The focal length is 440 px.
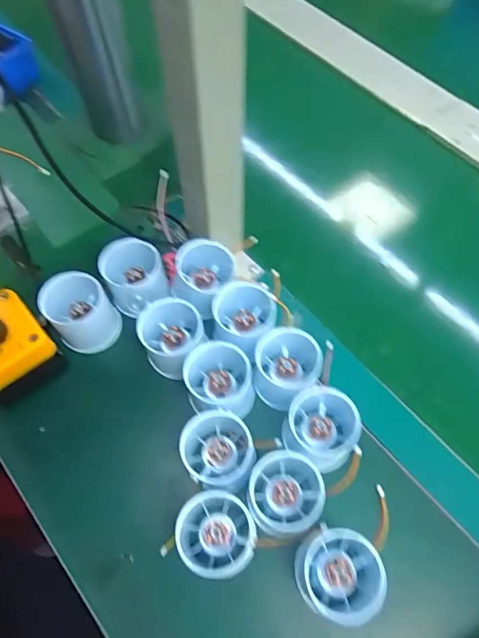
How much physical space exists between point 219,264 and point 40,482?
242 millimetres

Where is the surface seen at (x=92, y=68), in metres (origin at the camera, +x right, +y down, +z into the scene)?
(-0.126, -0.214, 0.399)

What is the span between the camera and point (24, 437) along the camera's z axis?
0.363 m

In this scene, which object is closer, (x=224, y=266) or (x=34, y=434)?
(x=34, y=434)

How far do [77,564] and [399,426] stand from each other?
11.76 inches

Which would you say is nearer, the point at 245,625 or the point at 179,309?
the point at 245,625

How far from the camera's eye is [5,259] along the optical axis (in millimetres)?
379

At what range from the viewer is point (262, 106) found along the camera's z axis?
2.574 feet

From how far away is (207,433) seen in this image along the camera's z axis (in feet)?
1.135

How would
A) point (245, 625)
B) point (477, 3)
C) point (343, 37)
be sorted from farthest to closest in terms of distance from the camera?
1. point (477, 3)
2. point (343, 37)
3. point (245, 625)

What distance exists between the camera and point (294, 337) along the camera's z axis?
37.7cm

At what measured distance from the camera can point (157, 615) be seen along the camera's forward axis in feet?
1.045

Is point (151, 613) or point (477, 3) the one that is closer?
point (151, 613)

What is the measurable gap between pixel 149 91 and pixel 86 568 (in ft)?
1.385

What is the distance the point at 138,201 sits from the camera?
42.9cm

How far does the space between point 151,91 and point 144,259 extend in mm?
165

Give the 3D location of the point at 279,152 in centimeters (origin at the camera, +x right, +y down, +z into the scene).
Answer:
(8.1, -33.1, 90.0)

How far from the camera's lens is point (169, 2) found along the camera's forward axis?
25.5 cm

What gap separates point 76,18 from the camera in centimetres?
36.5

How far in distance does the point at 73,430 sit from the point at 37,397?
0.045 m

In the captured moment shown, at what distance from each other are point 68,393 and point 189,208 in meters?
0.198

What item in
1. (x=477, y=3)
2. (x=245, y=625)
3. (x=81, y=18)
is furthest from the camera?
(x=477, y=3)

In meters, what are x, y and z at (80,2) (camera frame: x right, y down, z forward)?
(-0.118, -0.236, 0.352)
